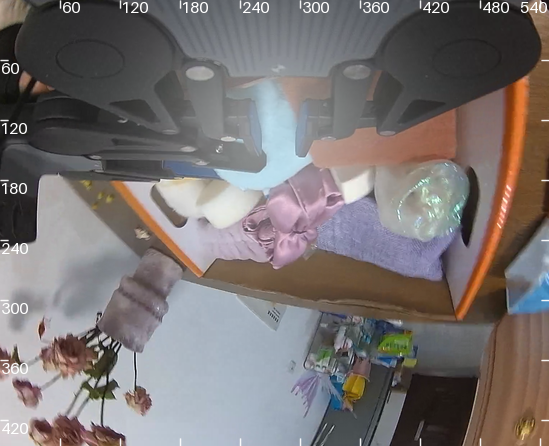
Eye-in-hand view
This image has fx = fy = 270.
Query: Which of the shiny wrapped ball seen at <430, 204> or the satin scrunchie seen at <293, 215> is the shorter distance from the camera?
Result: the shiny wrapped ball
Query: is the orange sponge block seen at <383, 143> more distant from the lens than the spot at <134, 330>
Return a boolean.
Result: false
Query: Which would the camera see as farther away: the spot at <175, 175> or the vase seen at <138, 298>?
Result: the vase seen at <138, 298>
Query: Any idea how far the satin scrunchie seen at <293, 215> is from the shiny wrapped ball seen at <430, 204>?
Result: 10.4 cm
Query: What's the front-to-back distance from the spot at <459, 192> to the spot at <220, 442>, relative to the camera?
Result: 90.4 cm
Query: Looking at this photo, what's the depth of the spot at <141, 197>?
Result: 27.4 cm
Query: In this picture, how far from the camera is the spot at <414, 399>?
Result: 306.9 cm
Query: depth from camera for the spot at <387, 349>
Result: 217.5 cm
